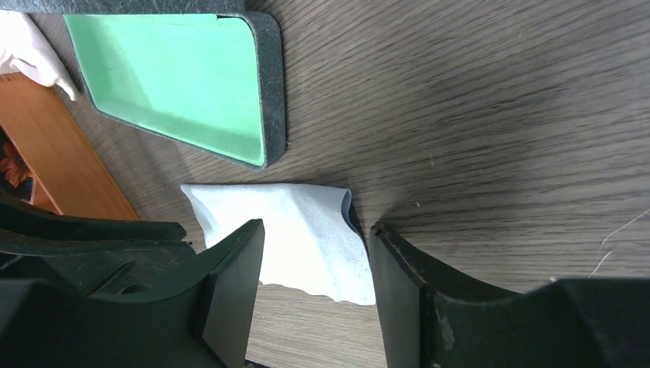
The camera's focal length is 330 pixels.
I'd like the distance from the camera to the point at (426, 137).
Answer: 0.119 m
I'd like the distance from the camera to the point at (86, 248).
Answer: 0.180 m
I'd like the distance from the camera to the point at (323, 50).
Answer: 0.128 m
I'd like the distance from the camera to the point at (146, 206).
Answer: 0.289 m
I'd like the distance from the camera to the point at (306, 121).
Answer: 0.147 m
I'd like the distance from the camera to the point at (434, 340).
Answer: 0.066 m
